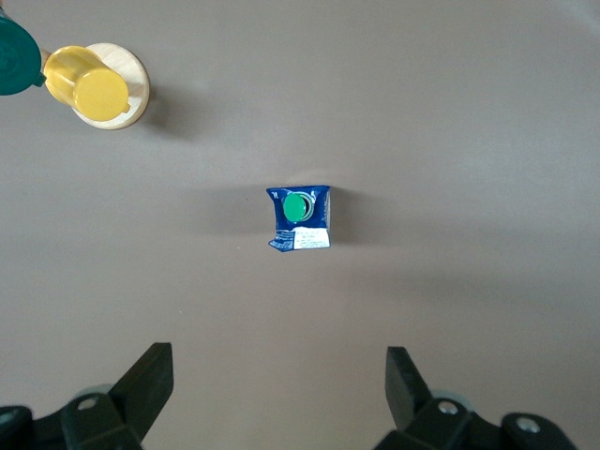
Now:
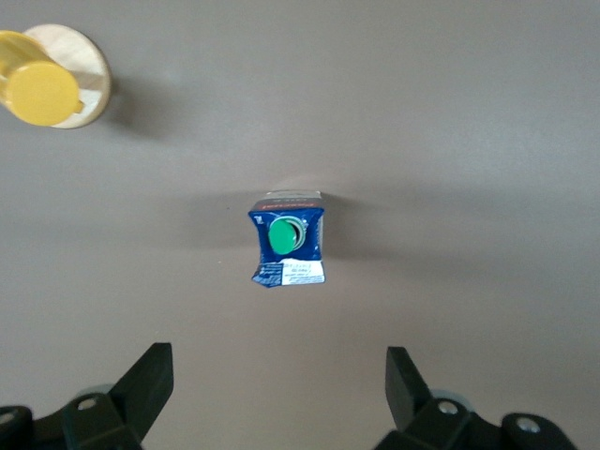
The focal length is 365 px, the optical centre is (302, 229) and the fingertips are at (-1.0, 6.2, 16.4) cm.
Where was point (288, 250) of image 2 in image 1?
[299, 218]
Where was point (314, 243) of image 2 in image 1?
[321, 214]
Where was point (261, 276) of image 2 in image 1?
[276, 241]
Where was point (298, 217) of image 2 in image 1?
[308, 193]
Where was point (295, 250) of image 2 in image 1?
[305, 221]
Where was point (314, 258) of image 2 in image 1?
[321, 226]
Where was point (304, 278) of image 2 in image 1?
[312, 243]
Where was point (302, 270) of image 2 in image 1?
[310, 236]
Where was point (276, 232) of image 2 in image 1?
[289, 203]
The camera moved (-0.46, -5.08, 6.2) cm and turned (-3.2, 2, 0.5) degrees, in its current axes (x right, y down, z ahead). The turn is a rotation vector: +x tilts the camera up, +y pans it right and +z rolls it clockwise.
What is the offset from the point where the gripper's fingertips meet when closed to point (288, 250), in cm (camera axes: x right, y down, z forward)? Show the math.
In image 1: (299, 218)
Lens distortion: small
Without the rotation = (299, 218) rotated by (3.2, -2, -0.5) degrees = (286, 198)
Shift in y = 198 - 250 = -52 px
Pixels from centre = 198 - 229 = -31 px
Depth = (focal length * move down - pixels from centre * move ahead) / shift = (365 * (-5.08) - (-31) * 6.2) / (-52) = (-1854.2 - (-192.2)) / (-52) = -1662 / (-52) = 32.0 cm
Right of the camera = (x - centre x) * depth / focal length = (288 - 302) * 32.0 / 365 = -1.2 cm
Down from the camera = (y - centre y) * depth / focal length = (250 - 229) * 32.0 / 365 = 1.8 cm
Offset = (right, down, depth) - fingertips = (-1.2, 1.8, 32.0) - (-1.0, 6.2, 16.4) = (-0.2, -4.4, 15.6) cm
Is that point where the fingertips would close? no
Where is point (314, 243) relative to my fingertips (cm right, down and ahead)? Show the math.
In image 1: (321, 214)
Lens distortion: small
Without the rotation = (321, 214) rotated by (3.2, -2, -0.5) degrees = (308, 193)
Shift in y = 193 - 243 = -50 px
Pixels from centre = 193 - 229 = -36 px
Depth = (focal length * move down - pixels from centre * move ahead) / shift = (365 * (-5.08) - (-36) * 6.2) / (-50) = (-1854.2 - (-223.2)) / (-50) = -1631 / (-50) = 32.6 cm
Right of the camera = (x - centre x) * depth / focal length = (314 - 302) * 32.6 / 365 = 1.1 cm
Down from the camera = (y - centre y) * depth / focal length = (243 - 229) * 32.6 / 365 = 1.3 cm
Offset = (right, down, depth) - fingertips = (1.1, 1.3, 32.6) - (-1.0, 6.2, 16.4) = (2.1, -4.9, 16.2) cm
Is that point where the fingertips would close? no
